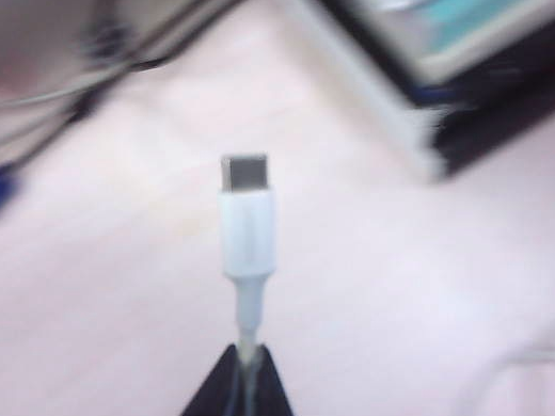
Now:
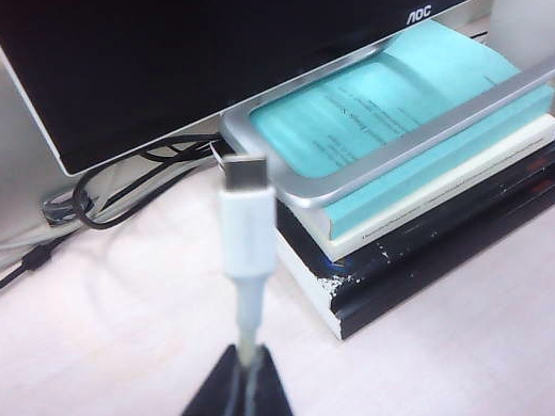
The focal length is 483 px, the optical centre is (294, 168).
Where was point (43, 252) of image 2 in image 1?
[90, 98]
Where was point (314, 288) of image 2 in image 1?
[408, 122]
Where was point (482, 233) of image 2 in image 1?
out of view
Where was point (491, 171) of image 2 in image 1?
out of view
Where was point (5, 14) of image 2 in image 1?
out of view
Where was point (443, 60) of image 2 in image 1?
out of view
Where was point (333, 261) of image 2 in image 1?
[436, 86]
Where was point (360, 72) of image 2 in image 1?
out of view
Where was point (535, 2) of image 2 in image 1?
out of view
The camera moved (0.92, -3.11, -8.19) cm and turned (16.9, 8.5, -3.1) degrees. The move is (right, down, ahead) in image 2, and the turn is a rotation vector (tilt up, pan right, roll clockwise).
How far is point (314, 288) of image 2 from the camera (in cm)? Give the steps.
Match in image 1: (408, 122)
Lens distortion: small
Corrected for the turn = (408, 122) rotated by (-16.9, -8.5, 3.1) degrees = (334, 270)
Shift in x = 334 - 314 = 20 px
Pixels from centre = 334 - 294 = 40 px
Depth = (focal length * move right - pixels from centre * move ahead) / shift = (483 * 0.92 - 40 * (-8.19)) / 20 = (444.36 - (-327.6)) / 20 = 771.96 / 20 = 38.6 cm
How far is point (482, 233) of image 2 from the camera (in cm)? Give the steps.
Match in image 1: out of view, so can't triangulate
Estimated depth: about 41.7 cm
